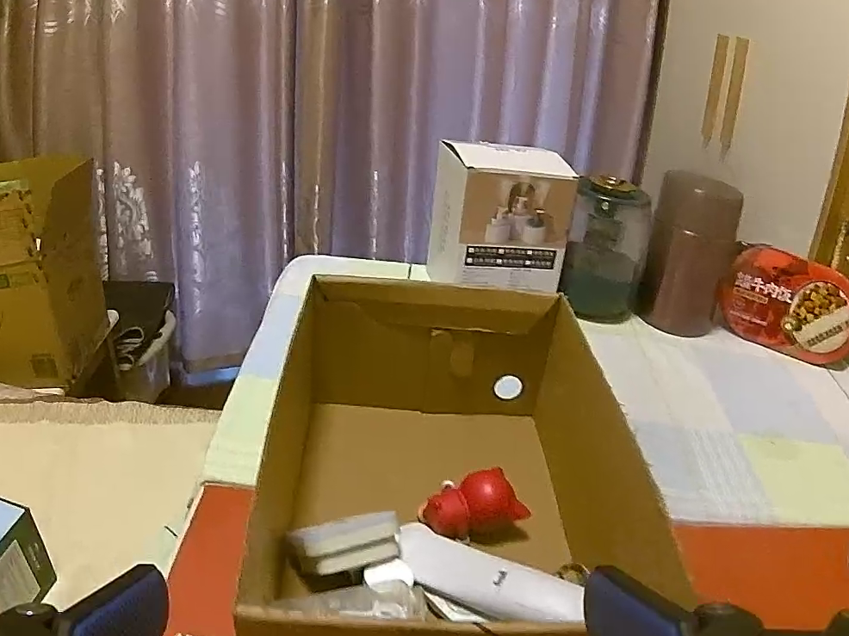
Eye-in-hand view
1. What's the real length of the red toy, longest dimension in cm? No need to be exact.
roughly 7 centimeters
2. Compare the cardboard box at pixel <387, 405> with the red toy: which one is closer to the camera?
the red toy
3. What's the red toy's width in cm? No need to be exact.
roughly 4 centimeters
